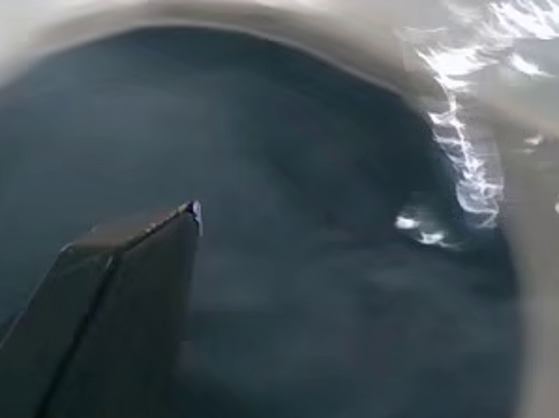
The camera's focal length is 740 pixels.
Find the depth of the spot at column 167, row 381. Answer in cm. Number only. 9.1
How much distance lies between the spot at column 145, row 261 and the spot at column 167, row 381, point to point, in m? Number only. 0.016
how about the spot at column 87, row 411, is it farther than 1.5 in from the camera yes
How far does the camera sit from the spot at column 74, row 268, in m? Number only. 0.079
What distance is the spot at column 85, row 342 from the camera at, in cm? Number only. 7.0
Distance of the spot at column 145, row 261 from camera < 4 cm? no
